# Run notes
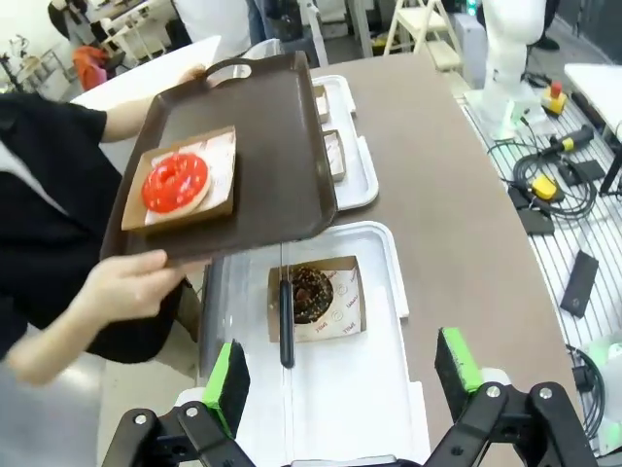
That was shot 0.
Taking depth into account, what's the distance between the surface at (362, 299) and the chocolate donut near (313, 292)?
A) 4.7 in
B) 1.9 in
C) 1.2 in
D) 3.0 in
D)
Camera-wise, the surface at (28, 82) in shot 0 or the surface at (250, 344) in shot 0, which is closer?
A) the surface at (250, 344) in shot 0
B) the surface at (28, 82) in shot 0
A)
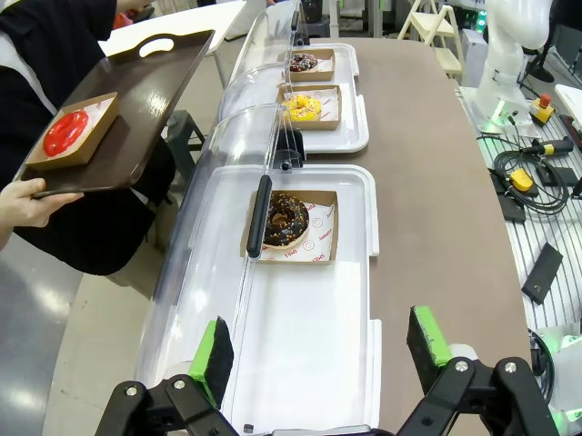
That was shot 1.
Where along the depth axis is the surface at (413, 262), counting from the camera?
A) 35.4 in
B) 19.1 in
B)
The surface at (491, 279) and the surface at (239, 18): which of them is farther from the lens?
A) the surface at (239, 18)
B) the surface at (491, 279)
A)
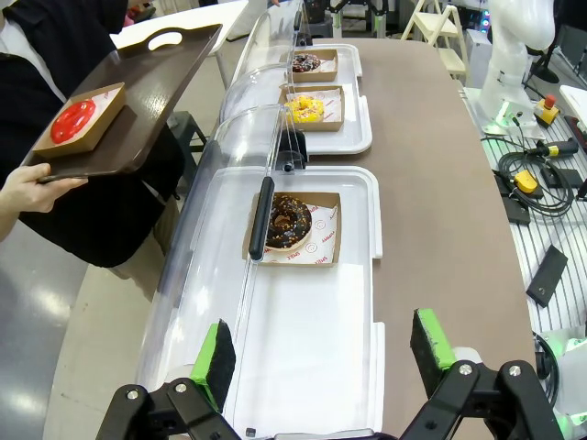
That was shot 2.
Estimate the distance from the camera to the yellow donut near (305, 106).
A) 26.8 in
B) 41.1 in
A)
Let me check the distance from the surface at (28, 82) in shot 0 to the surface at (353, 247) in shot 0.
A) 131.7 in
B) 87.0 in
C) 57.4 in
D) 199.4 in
D)
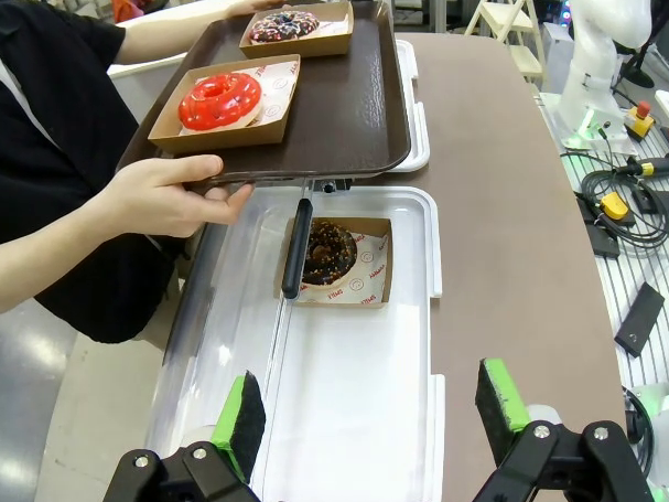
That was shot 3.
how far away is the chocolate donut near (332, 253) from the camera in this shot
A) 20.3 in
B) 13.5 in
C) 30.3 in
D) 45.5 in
A)
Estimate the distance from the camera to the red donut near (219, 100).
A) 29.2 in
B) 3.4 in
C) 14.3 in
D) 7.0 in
C)
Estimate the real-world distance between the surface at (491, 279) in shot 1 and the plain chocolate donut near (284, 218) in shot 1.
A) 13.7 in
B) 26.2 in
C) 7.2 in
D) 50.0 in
A)
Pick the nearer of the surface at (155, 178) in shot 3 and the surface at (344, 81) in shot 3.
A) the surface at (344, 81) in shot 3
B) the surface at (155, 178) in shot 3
B)
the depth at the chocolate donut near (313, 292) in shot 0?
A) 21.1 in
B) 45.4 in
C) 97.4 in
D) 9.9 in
A)
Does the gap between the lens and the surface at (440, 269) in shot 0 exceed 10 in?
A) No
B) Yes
B)
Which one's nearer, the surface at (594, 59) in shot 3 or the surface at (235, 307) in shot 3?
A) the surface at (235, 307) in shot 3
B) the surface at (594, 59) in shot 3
A)
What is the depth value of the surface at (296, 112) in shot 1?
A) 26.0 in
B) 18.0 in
A)
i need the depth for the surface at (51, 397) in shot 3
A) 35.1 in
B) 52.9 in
B)
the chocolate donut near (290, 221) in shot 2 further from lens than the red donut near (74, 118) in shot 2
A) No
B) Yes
B)
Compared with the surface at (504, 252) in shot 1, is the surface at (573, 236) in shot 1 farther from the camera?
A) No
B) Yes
B)
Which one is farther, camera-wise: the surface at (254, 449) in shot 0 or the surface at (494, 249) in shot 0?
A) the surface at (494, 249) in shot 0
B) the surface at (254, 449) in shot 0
A)
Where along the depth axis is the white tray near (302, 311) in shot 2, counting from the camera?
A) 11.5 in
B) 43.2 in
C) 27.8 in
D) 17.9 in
D)
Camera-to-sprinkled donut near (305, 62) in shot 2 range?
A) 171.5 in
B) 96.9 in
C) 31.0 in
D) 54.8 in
C)
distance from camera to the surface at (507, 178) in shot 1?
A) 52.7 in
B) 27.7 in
B)
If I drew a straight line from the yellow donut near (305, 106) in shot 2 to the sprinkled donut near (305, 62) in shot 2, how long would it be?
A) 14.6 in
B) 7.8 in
B)
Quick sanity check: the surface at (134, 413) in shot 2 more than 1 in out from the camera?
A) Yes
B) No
A)
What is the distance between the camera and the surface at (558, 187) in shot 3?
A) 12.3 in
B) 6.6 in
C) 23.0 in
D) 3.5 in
C)
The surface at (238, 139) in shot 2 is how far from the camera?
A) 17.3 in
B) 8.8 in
A)
